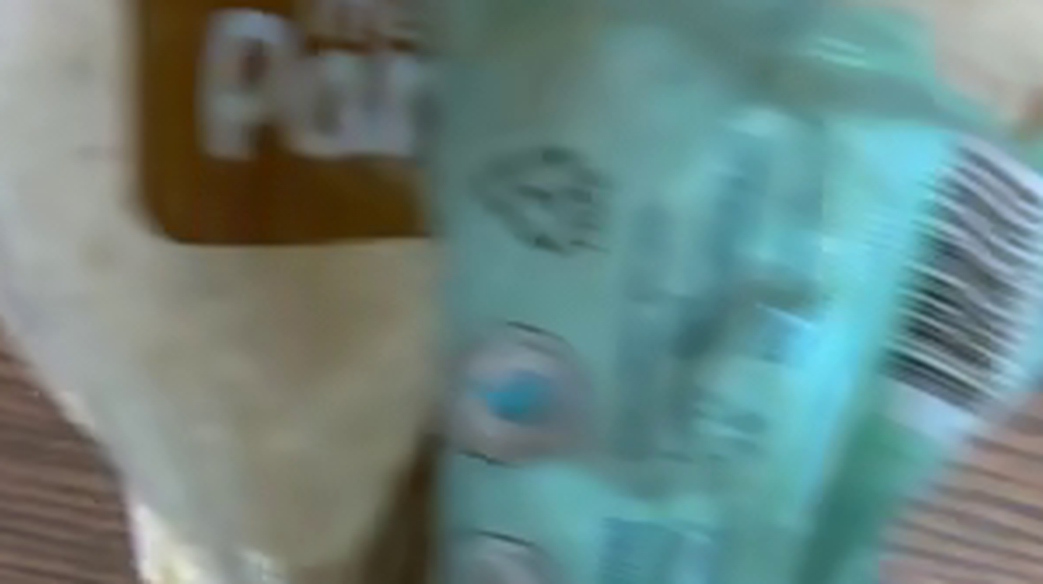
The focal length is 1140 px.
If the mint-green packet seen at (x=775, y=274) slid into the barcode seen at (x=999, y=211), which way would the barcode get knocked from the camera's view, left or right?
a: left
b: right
b
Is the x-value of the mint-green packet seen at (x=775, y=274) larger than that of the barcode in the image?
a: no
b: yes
a
